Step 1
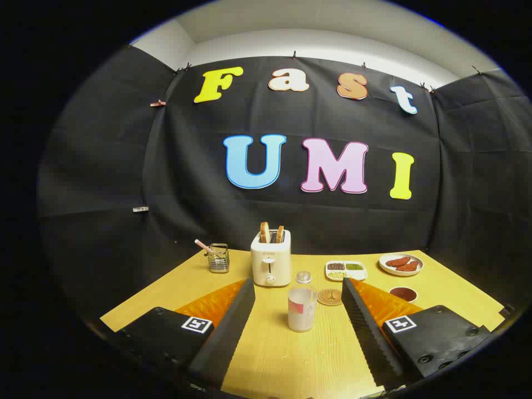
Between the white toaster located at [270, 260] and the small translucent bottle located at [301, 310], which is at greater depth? The white toaster.
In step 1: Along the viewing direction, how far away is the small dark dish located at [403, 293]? 11.4 inches.
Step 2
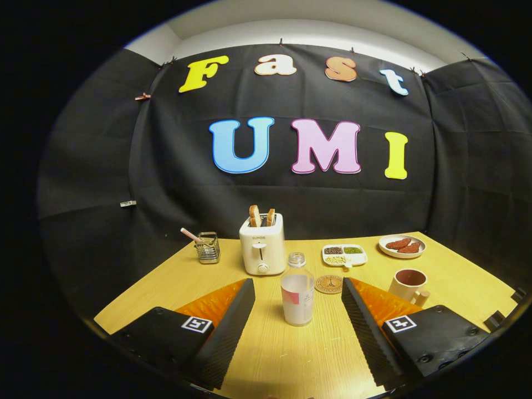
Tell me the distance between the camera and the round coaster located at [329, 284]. 16.3 inches.
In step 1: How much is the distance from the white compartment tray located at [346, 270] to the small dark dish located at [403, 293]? 11.4 inches.
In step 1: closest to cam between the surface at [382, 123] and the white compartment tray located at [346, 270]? The white compartment tray located at [346, 270].
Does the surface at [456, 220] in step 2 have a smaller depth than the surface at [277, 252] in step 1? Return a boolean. False
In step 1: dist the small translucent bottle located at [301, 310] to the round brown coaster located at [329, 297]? 8.4 inches.
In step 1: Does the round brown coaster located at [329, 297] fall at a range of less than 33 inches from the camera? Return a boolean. True
